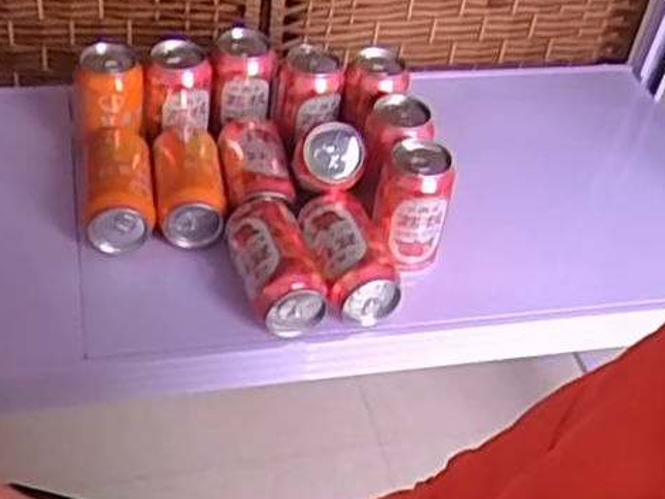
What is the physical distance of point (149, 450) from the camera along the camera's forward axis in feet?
4.21

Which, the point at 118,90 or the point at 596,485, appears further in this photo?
the point at 118,90

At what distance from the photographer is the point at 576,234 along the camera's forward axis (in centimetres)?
122.5

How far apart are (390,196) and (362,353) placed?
0.14 m

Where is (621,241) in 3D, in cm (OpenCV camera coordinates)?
(37.6, -1.1, 121.7)

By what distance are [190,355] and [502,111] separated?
603mm

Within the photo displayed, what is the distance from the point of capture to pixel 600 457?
0.842ft

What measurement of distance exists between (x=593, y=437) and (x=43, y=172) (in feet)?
2.47

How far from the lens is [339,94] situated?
90.7 cm

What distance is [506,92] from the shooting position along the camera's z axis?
1.18 meters

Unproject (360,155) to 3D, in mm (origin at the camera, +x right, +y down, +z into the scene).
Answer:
(25, -85, 824)

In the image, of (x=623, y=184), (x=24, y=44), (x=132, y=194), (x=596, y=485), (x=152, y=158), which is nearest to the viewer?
(x=596, y=485)

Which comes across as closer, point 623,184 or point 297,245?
point 297,245

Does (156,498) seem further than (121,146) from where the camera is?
Yes

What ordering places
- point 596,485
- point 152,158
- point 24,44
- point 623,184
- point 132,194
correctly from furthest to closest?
point 623,184 → point 24,44 → point 152,158 → point 132,194 → point 596,485

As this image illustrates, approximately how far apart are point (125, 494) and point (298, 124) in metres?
0.65

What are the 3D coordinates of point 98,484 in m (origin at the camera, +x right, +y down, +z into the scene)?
(-0.325, 0.325, 1.261)

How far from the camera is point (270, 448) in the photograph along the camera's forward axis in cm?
134.6

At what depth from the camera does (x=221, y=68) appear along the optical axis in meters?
0.90

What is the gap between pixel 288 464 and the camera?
53.45 inches

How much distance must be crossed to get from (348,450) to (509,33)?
645 millimetres

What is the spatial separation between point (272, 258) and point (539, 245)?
573 mm

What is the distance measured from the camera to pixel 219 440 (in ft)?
4.32
